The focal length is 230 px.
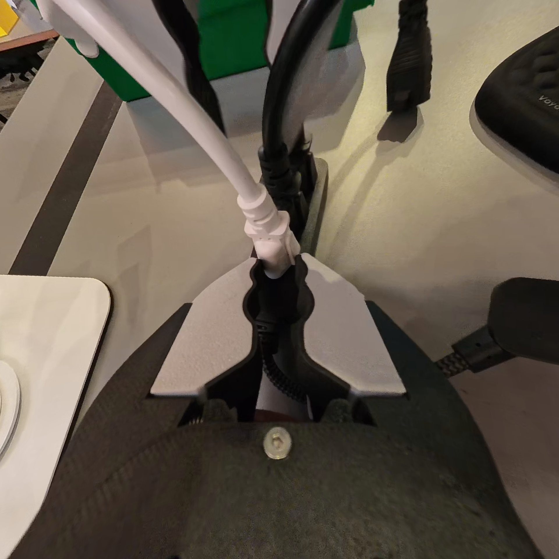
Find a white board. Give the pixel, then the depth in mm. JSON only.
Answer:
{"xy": [45, 332], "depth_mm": 187}

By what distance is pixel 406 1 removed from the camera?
6.17 inches

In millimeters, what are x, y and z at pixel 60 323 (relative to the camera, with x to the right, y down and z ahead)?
(-175, 35, 188)

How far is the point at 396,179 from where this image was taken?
17.9 centimetres

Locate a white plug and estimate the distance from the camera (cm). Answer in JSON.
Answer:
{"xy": [269, 230], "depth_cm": 11.4}

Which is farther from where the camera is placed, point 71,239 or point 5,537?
point 71,239

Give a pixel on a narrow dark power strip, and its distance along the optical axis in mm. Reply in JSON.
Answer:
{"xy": [317, 193], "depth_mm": 162}

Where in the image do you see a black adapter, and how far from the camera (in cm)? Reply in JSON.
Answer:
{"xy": [529, 317], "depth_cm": 9.8}

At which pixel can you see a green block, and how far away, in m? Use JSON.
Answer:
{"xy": [230, 39], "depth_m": 0.230}

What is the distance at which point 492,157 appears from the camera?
0.17m

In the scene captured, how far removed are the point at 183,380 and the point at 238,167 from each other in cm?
7.5

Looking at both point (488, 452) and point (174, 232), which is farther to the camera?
point (174, 232)

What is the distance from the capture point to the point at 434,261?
0.15m

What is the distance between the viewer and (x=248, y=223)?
120 mm

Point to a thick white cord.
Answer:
(169, 90)

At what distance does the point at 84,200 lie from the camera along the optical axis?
0.24 meters

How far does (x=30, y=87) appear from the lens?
1.138 feet

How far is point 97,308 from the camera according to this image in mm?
186

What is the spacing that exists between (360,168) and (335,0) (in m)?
0.13

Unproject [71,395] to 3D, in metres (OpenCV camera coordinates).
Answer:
(-0.146, 0.081, 0.164)

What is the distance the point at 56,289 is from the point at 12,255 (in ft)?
0.28

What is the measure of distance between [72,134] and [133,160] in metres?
0.12

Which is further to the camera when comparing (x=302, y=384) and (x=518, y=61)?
(x=518, y=61)
